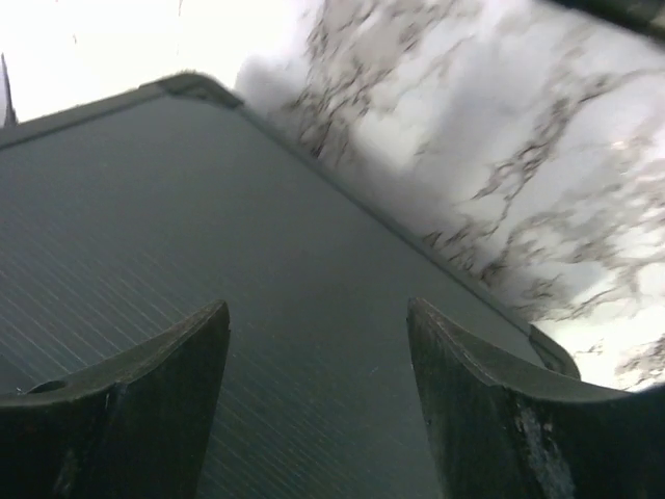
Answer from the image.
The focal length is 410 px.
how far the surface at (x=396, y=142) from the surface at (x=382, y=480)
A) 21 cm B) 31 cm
A) 21 cm
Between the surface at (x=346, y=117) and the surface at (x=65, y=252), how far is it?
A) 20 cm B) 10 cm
A) 20 cm
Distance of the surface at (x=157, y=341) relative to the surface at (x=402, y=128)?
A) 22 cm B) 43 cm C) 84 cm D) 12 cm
A) 22 cm
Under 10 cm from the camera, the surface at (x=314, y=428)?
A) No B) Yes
A) No
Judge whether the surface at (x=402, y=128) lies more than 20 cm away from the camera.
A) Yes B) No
A) Yes
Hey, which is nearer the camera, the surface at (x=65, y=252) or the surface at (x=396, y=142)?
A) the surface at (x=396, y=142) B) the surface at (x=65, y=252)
B) the surface at (x=65, y=252)
